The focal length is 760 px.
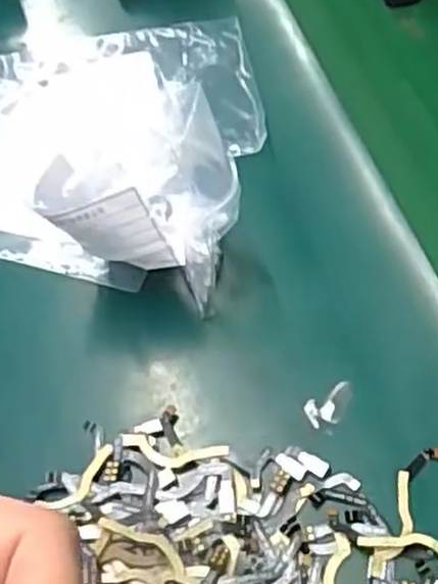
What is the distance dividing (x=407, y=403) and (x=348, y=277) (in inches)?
2.30

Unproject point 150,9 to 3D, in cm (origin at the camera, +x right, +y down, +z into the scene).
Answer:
(-3.4, -14.4, 41.4)

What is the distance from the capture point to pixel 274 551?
0.781ft

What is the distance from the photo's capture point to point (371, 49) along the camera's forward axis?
396 mm

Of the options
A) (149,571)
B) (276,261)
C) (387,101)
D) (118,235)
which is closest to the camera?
(149,571)

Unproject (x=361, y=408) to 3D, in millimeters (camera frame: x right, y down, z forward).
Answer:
(51, 42, 267)

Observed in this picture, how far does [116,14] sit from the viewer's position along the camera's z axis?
0.416 m

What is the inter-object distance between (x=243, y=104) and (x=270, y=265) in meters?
0.091

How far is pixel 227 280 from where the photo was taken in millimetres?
317

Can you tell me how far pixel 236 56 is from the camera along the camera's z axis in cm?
38.3

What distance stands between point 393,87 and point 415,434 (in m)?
0.190

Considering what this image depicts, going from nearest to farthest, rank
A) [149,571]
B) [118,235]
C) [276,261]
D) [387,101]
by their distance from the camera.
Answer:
[149,571] → [118,235] → [276,261] → [387,101]

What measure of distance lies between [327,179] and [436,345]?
9.2 cm

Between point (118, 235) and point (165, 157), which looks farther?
point (165, 157)

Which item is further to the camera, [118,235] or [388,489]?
[118,235]

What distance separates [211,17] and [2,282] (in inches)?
6.99

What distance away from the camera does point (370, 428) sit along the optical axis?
0.262 m

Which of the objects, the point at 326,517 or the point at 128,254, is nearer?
the point at 326,517

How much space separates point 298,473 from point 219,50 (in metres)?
0.224

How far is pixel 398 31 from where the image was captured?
0.398 m

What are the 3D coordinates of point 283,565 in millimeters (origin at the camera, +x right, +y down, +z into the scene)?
(20, 86, 233)

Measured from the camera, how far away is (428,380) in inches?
10.43

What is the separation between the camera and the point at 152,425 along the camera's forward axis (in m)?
0.271
